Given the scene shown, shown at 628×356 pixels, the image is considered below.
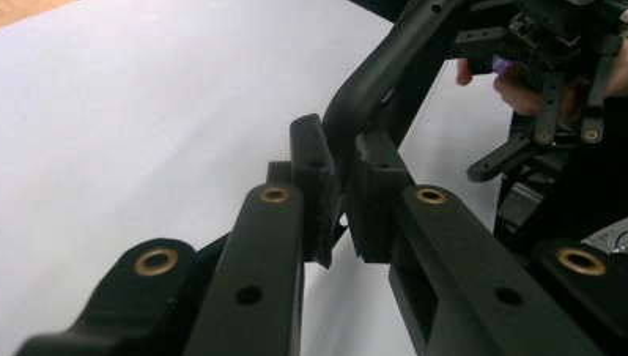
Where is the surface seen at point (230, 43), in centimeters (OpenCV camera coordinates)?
(-9.7, -15.7, 39.4)

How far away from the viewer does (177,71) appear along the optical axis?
13.61 inches

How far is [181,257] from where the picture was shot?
6.5 centimetres

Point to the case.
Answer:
(370, 63)

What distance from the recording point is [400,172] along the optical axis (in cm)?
8.6

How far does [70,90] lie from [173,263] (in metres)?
0.317

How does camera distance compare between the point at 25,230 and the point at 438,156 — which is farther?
the point at 438,156

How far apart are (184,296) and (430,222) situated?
0.164 ft

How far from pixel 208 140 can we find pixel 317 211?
240 mm

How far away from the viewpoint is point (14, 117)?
270 millimetres

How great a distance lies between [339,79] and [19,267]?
33.7 cm

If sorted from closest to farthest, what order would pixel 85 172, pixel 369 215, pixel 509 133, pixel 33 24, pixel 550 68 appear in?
pixel 369 215 → pixel 550 68 → pixel 85 172 → pixel 33 24 → pixel 509 133

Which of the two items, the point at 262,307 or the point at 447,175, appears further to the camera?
the point at 447,175

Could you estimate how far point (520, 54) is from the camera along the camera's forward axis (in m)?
0.238

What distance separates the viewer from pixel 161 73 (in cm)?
33.9

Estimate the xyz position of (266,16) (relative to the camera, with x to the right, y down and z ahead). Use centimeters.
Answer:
(-6.2, -21.2, 44.5)

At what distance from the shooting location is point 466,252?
0.063 meters

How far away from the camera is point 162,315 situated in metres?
0.053
